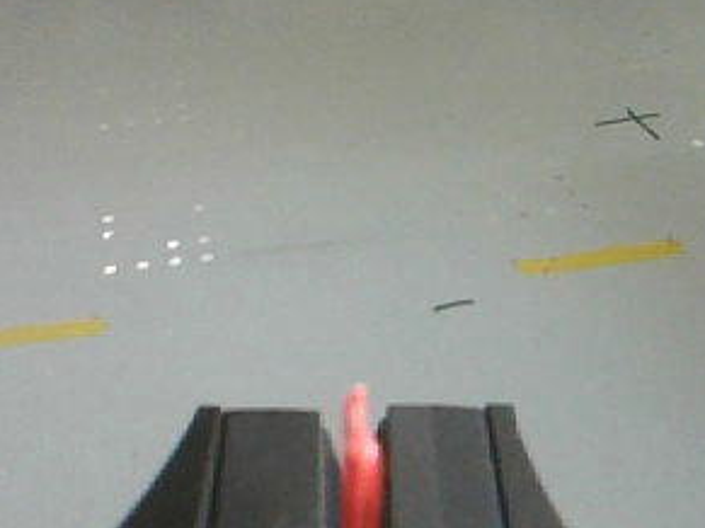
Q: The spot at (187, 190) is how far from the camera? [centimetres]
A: 212.1 centimetres
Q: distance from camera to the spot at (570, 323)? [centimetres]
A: 178.5 centimetres
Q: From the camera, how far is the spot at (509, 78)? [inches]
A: 96.8 inches
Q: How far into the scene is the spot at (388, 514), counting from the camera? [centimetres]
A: 10.6 centimetres
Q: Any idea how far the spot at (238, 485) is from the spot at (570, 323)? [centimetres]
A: 171.0 centimetres
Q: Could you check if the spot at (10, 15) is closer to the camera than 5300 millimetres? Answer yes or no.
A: yes
